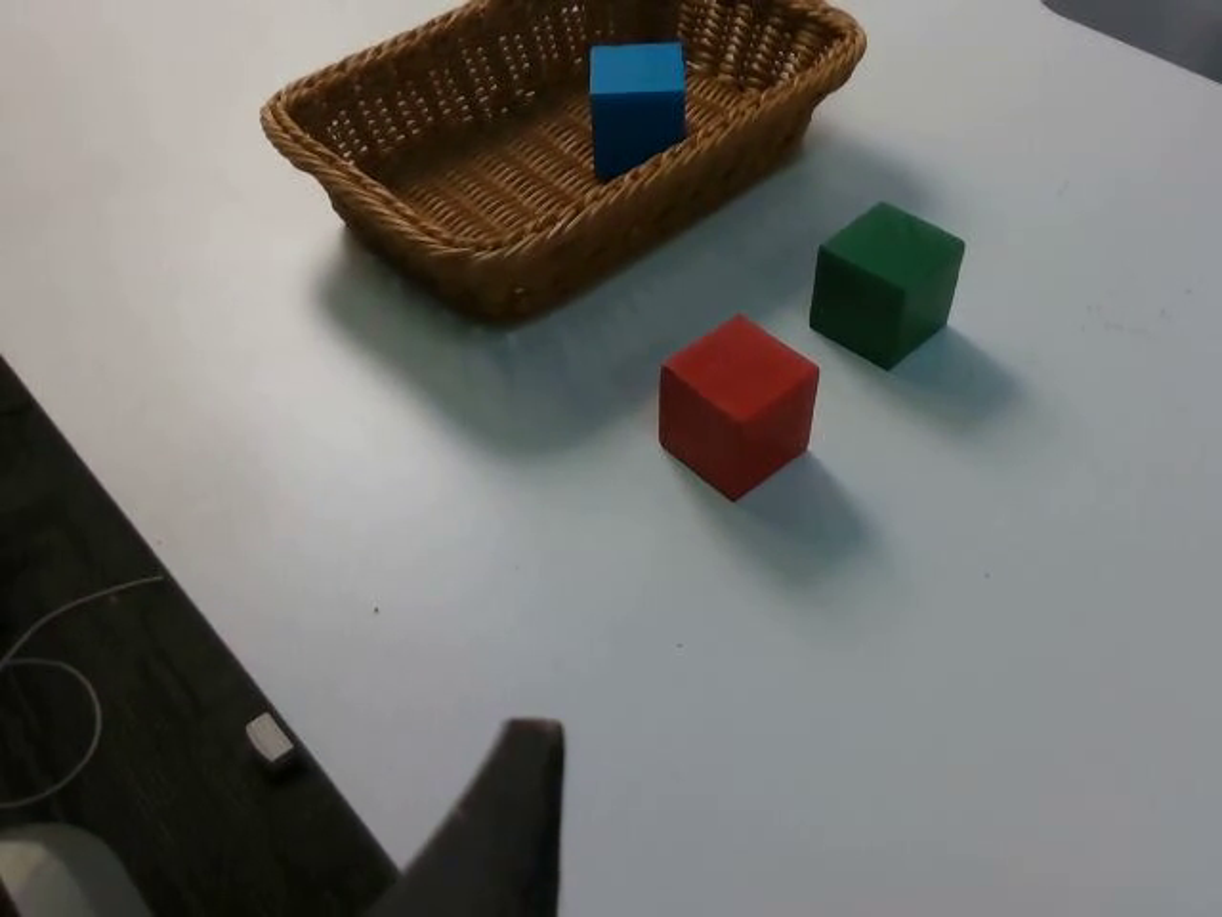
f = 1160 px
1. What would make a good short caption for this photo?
Wicker basket and cubes on a table
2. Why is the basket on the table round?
The basket isn't round; it's roughly rectangular.
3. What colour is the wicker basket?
Brown
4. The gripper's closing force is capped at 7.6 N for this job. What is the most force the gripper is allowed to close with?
The closing force is capped at 7.6 N.
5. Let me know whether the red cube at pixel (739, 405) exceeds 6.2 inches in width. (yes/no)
No.
